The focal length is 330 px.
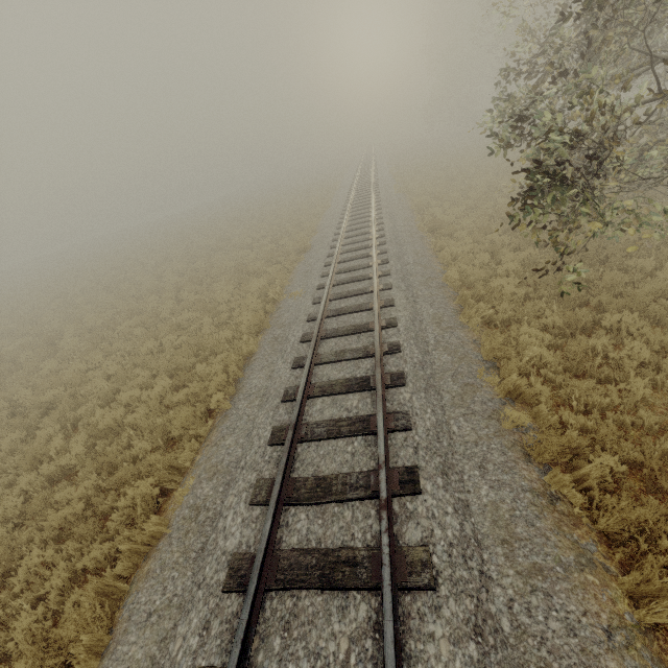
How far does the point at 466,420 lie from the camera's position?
17.8 feet

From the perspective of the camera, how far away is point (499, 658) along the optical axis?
3.06m

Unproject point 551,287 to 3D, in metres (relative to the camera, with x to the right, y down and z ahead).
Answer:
(5.54, -1.18, 8.50)

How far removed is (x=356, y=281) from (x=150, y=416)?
23.0 feet

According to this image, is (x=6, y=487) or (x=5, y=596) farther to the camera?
(x=6, y=487)

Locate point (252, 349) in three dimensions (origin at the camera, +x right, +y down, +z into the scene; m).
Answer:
(-2.27, 0.42, 9.27)

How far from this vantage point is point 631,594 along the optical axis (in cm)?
348

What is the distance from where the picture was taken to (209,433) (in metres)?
7.09

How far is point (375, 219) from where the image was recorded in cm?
1705

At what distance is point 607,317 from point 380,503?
5979 millimetres

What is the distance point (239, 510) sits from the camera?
4.92 meters

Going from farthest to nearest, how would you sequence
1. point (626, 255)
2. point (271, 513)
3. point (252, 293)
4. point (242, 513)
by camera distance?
point (252, 293) → point (626, 255) → point (242, 513) → point (271, 513)

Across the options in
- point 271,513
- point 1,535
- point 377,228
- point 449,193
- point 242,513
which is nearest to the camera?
point 271,513

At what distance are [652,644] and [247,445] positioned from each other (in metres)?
5.57

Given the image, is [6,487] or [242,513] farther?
[6,487]

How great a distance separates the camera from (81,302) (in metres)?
18.8

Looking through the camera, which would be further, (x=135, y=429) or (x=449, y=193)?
(x=449, y=193)

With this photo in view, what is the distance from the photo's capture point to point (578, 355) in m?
5.93

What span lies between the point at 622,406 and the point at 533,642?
3821 mm

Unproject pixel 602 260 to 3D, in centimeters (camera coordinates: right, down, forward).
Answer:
(752, -206, 934)

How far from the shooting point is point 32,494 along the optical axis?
6855 mm

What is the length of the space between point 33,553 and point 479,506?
6.87m

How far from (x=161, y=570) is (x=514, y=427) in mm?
5499
